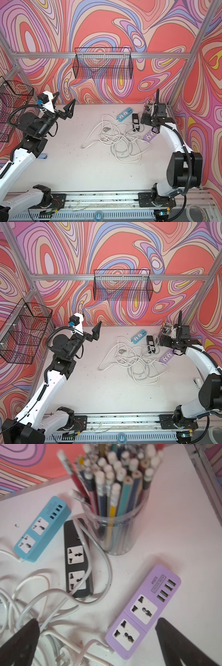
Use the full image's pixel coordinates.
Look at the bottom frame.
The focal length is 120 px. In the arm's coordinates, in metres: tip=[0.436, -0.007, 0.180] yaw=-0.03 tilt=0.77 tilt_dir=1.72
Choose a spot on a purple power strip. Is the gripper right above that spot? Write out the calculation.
Purple power strip: pixel (144, 611)
Spot straight below the gripper: (111, 607)
Gap right in the picture ≈ 0.058 m
Gap up in the picture ≈ -0.004 m
Picture right, in the arm's axes = (cos(yaw), sin(yaw)) = (cos(-0.03), sin(-0.03)) = (1.000, -0.030)
Picture up, in the arm's axes = (-sin(yaw), cos(yaw)) = (0.030, 1.000)
Move = gap right * picture right + gap up * picture up = 0.058 * (1.000, -0.030) + (-0.004) * (0.030, 1.000) = (0.058, -0.006) m
Goal = tip + move = (0.436, -0.007) + (0.058, -0.006) = (0.494, -0.013) m
Distance to move = sqrt(0.058^2 + (-0.006)^2) = 0.058 m
Lined up (within 0.02 m)? 0.058 >= 0.02, so no
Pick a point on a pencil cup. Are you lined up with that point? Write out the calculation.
Pencil cup: pixel (117, 536)
Spot straight below the gripper: (111, 607)
Gap right in the picture ≈ 0.018 m
Gap up in the picture ≈ 0.099 m
Picture right, in the arm's axes = (cos(yaw), sin(yaw)) = (cos(-0.03), sin(-0.03)) = (1.000, -0.030)
Picture up, in the arm's axes = (-sin(yaw), cos(yaw)) = (0.030, 1.000)
Move = gap right * picture right + gap up * picture up = 0.018 * (1.000, -0.030) + 0.099 * (0.030, 1.000) = (0.021, 0.098) m
Goal = tip + move = (0.436, -0.007) + (0.021, 0.098) = (0.457, 0.091) m
Distance to move = sqrt(0.021^2 + 0.098^2) = 0.100 m
Lined up (within 0.02 m)? 0.100 >= 0.02, so no
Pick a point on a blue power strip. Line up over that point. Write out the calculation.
Blue power strip: pixel (42, 528)
Spot straight below the gripper: (111, 607)
Gap right in the picture ≈ -0.158 m
Gap up in the picture ≈ 0.162 m
Picture right, in the arm's axes = (cos(yaw), sin(yaw)) = (cos(-0.03), sin(-0.03)) = (1.000, -0.030)
Picture up, in the arm's axes = (-sin(yaw), cos(yaw)) = (0.030, 1.000)
Move = gap right * picture right + gap up * picture up = -0.158 * (1.000, -0.030) + 0.162 * (0.030, 1.000) = (-0.153, 0.167) m
Goal = tip + move = (0.436, -0.007) + (-0.153, 0.167) = (0.283, 0.160) m
Distance to move = sqrt((-0.153)^2 + 0.167^2) = 0.226 m
Lined up already (within 0.02 m)? 0.226 >= 0.02, so no
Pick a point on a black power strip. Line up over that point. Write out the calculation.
Black power strip: pixel (77, 557)
Spot straight below the gripper: (111, 607)
Gap right in the picture ≈ -0.066 m
Gap up in the picture ≈ 0.091 m
Picture right, in the arm's axes = (cos(yaw), sin(yaw)) = (cos(-0.03), sin(-0.03)) = (1.000, -0.030)
Picture up, in the arm's axes = (-sin(yaw), cos(yaw)) = (0.030, 1.000)
Move = gap right * picture right + gap up * picture up = -0.066 * (1.000, -0.030) + 0.091 * (0.030, 1.000) = (-0.063, 0.093) m
Goal = tip + move = (0.436, -0.007) + (-0.063, 0.093) = (0.373, 0.086) m
Distance to move = sqrt((-0.063)^2 + 0.093^2) = 0.112 m
Lined up already (within 0.02 m)? 0.112 >= 0.02, so no
